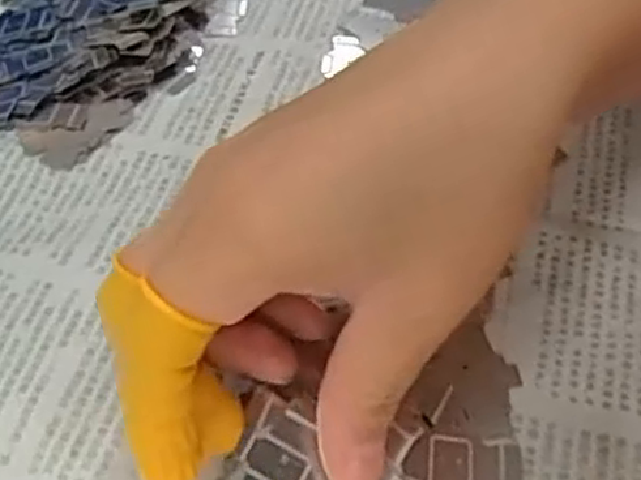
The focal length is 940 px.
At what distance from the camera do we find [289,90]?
0.33m

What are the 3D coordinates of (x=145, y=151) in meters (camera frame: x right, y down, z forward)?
(-0.059, -0.029, 0.309)

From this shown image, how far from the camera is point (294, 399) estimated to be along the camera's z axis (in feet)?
0.80

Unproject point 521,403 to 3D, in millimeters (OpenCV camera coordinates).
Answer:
(52, 42, 258)

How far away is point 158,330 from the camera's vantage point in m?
0.20

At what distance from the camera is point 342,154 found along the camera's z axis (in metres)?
0.20

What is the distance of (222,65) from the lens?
0.33 m

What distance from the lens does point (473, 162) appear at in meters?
0.20

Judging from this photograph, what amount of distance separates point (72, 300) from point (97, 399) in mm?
33

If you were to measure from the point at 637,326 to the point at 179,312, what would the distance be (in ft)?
0.44

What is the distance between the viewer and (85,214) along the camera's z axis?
29.3 centimetres

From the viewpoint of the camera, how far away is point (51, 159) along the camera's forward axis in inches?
11.98

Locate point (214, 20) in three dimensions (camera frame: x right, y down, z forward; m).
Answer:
(-0.040, -0.084, 0.349)

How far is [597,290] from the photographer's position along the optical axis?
27.7 centimetres

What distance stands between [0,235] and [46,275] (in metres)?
0.03
